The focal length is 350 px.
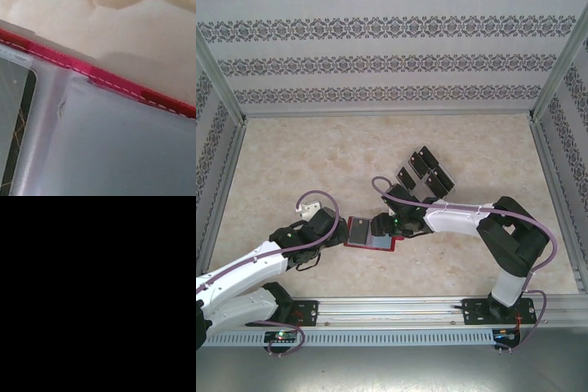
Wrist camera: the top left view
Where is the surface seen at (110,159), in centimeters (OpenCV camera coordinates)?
(0.4, 1.7, 9.4)

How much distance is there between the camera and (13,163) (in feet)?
0.379

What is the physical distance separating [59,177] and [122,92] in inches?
1.22

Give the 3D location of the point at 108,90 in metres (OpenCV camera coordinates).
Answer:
(0.003, -0.002, 0.101)

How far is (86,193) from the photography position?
9.8 centimetres

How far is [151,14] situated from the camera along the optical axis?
0.323ft

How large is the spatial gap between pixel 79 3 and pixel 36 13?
0.017 m

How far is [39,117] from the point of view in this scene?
11.0cm

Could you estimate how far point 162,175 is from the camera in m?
0.089

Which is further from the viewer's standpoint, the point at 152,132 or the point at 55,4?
the point at 55,4

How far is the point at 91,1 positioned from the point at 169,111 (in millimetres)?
40

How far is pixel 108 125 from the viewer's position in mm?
95

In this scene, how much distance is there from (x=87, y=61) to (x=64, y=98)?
0.045 ft

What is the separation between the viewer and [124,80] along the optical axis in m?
0.103

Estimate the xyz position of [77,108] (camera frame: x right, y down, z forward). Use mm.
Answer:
(-6, 3, 98)

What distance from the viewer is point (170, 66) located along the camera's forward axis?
9.7 cm

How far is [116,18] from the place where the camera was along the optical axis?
10.4cm

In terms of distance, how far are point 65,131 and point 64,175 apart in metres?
0.013

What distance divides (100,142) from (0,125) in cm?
3.9
